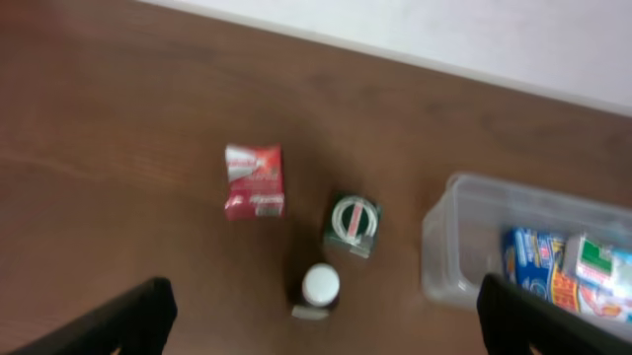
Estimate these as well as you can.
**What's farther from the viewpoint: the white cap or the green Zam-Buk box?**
The green Zam-Buk box.

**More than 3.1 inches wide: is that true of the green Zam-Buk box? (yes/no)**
No.

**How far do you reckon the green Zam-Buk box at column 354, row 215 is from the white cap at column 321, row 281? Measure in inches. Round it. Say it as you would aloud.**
Five inches.

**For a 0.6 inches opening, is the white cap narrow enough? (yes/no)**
No.

